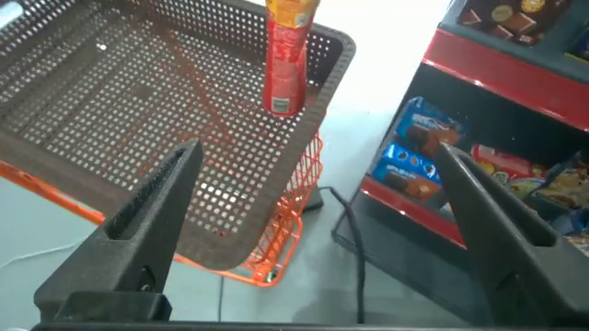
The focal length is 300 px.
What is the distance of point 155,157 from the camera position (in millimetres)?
420

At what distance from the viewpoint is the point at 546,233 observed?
0.083m

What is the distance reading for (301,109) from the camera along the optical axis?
1.470ft

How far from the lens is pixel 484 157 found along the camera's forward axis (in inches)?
25.50

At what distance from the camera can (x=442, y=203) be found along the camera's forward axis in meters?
0.666

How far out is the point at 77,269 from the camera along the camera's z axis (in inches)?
2.72
